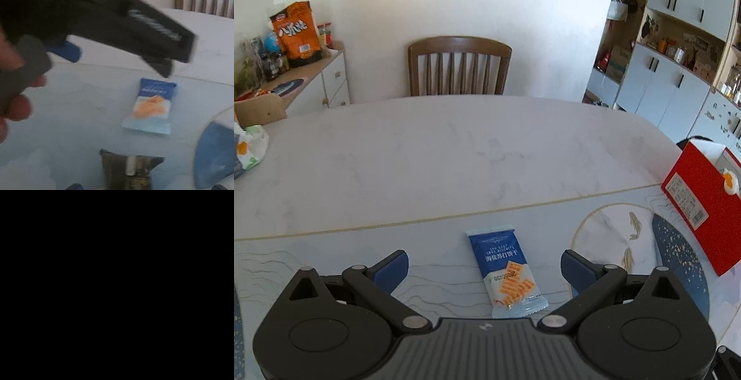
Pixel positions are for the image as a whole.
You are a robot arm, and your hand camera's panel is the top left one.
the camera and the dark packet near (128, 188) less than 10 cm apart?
nope
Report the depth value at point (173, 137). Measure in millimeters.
247
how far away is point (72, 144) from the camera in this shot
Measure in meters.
0.251
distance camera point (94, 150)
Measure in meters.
0.242
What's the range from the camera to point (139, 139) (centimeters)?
24.8
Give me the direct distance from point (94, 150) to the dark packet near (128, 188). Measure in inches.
3.0
